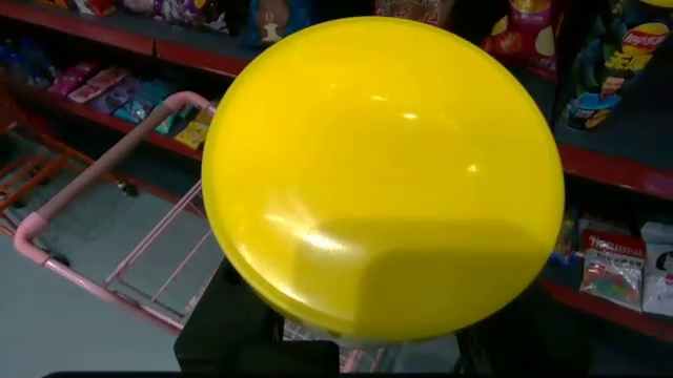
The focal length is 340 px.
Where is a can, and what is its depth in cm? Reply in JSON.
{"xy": [632, 22], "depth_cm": 43.5}
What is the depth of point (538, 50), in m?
0.62
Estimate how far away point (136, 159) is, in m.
1.65
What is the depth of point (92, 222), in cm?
164.2
